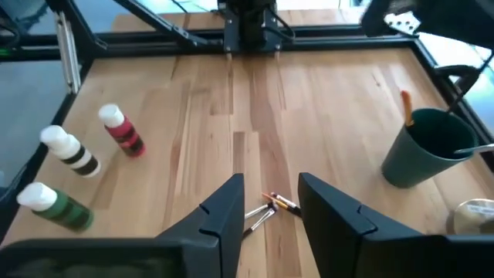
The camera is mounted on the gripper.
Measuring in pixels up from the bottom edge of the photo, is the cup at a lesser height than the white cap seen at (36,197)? no
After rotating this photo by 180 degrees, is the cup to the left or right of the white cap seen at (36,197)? left
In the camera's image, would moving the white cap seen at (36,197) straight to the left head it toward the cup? no
